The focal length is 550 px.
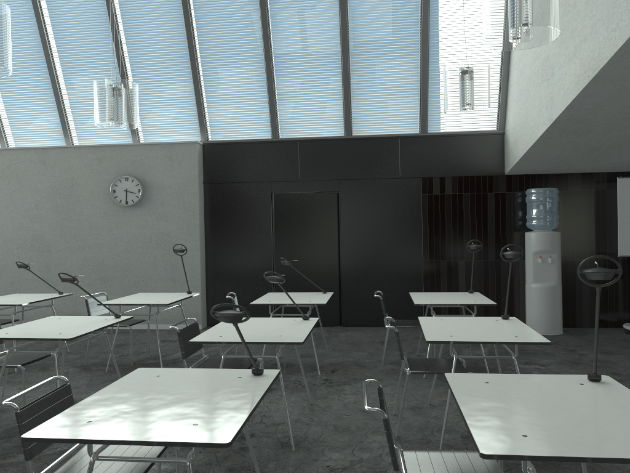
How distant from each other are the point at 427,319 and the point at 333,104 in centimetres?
406

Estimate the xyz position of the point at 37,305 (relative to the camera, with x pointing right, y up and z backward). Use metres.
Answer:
(-3.88, -0.96, -7.62)

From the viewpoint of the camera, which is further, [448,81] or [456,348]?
[456,348]

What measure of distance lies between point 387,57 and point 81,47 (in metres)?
4.06

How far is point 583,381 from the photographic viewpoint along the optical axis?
230cm

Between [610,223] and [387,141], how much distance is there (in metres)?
3.01

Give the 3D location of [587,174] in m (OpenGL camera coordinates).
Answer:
(3.46, 0.79, -6.94)

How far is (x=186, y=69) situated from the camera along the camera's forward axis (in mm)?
7251

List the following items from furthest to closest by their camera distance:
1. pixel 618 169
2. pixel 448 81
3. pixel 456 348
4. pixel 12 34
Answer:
pixel 12 34
pixel 618 169
pixel 456 348
pixel 448 81

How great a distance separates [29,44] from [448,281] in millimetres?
6434

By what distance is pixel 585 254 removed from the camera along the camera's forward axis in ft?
22.8

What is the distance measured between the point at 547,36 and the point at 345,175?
4.54 metres

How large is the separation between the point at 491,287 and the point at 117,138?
5501 millimetres

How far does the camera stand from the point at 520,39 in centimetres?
280

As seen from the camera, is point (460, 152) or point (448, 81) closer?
point (448, 81)

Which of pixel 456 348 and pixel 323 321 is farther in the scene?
pixel 323 321

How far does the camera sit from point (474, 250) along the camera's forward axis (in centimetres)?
710

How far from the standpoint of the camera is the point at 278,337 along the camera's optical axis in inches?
132

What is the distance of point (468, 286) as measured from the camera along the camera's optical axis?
23.4ft

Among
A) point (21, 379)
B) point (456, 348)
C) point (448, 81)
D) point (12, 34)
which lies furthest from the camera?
point (12, 34)

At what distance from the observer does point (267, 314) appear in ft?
24.5

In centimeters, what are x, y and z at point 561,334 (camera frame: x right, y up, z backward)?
(298, -119, -659)

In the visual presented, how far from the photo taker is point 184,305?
737 cm
